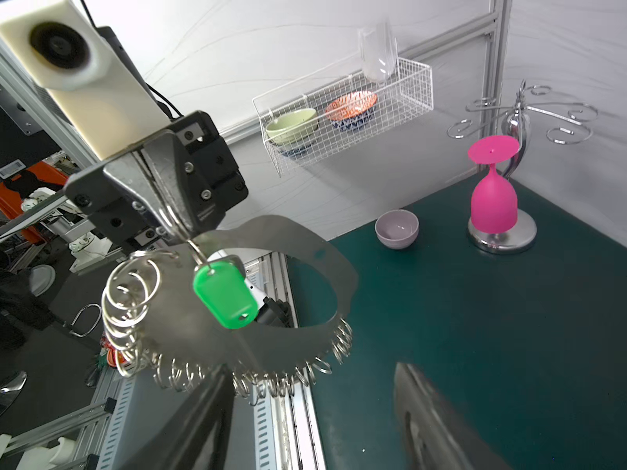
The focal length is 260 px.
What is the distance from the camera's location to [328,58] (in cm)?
63.6

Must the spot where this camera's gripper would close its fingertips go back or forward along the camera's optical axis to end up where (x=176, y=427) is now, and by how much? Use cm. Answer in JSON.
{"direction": "back", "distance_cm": 2.4}

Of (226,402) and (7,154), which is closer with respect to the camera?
(226,402)

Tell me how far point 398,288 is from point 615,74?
0.59m

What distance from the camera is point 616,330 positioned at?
1.609ft

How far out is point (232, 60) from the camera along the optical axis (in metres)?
0.59

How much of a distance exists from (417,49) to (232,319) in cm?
78.0

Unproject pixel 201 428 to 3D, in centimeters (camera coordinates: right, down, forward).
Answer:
(-3.3, 5.3, 7.8)

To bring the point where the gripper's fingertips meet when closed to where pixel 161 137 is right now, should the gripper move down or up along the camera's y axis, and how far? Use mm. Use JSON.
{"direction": "up", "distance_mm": 107}

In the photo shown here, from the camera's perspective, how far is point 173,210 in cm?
14.6

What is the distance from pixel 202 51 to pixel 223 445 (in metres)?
0.69

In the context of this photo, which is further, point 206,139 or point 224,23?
point 224,23

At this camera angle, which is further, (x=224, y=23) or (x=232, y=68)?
(x=232, y=68)

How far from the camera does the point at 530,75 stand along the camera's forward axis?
678mm

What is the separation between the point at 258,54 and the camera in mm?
595

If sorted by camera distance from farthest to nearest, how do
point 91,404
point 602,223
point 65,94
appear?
point 91,404, point 602,223, point 65,94

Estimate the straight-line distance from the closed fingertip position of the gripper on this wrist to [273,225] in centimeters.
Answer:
7.5

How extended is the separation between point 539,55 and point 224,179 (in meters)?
0.84

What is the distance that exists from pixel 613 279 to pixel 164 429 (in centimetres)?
81.3

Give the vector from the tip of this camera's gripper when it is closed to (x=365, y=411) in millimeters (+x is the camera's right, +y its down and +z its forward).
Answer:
(100, 267, 419)

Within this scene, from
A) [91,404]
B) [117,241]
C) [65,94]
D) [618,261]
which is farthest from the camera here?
[91,404]

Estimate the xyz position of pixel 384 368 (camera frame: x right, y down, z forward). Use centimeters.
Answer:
(14.7, 25.9, 55.8)

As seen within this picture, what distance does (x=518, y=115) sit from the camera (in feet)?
1.80

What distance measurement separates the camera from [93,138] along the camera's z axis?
161 mm

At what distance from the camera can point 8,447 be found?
686 mm

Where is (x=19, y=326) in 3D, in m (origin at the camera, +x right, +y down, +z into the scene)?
(-1.686, 0.488, 1.508)

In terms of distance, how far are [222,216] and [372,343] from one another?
518 millimetres
